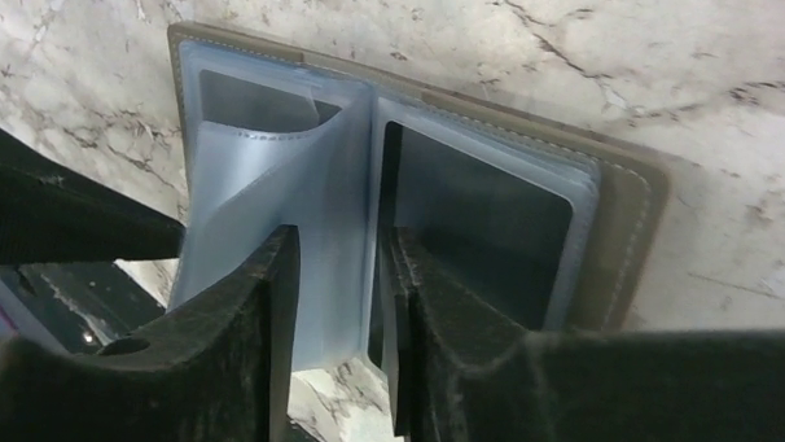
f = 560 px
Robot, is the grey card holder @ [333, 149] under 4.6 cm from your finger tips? Yes.
